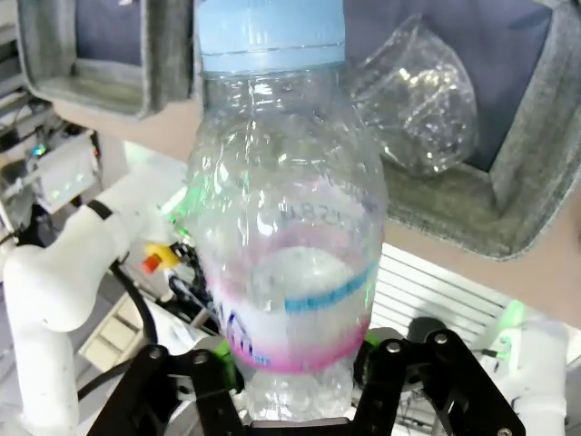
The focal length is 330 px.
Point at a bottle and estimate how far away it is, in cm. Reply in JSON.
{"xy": [287, 194], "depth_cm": 7.2}
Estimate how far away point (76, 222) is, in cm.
47.8
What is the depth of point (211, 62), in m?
0.074
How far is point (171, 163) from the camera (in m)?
0.617
